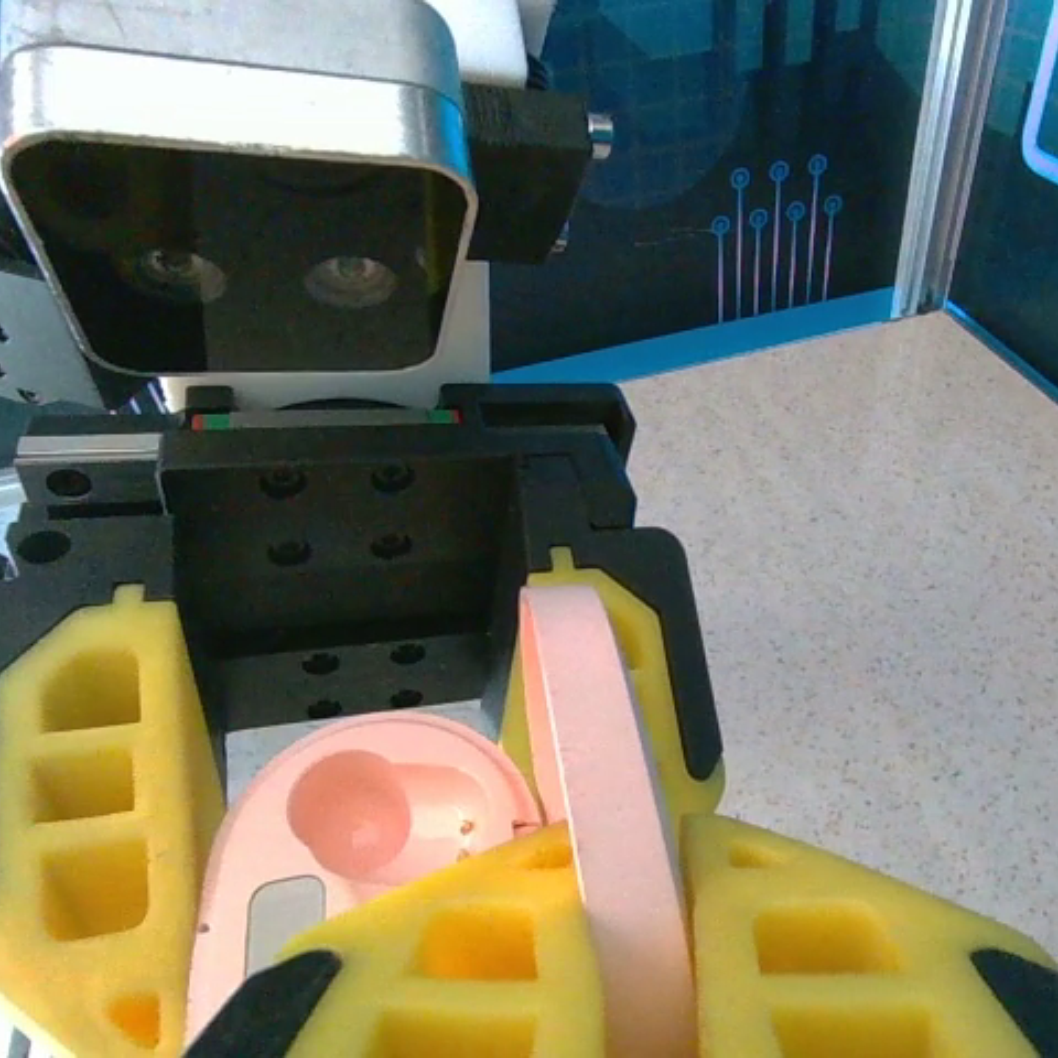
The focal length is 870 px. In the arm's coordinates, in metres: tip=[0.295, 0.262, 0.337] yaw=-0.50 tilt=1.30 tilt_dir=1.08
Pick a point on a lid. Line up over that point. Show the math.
Lid: pixel (591, 794)
Spot straight below the gripper: (650, 858)
Offset right in the picture: about -0.004 m
Offset up in the picture: about -0.006 m, after correcting for the viewing angle (in raw pixels, the point is above the landing spot)
Picture right, in the arm's axes = (cos(yaw), sin(yaw)) = (cos(-0.50), sin(-0.50)) = (0.878, -0.479)
Picture up, in the arm's axes = (-sin(yaw), cos(yaw)) = (0.479, 0.878)
Move = offset right * picture right + offset up * picture up = -0.004 * (0.878, -0.479) + (-0.006) * (0.479, 0.878) = (-0.006, -0.003) m
Goal = tip + move = (0.295, 0.262) + (-0.006, -0.003) = (0.289, 0.259) m
Length of the move = sqrt((-0.006)^2 + (-0.003)^2) = 0.007 m
Lined up before moving (within 0.02 m)? 0.007 < 0.02, so yes
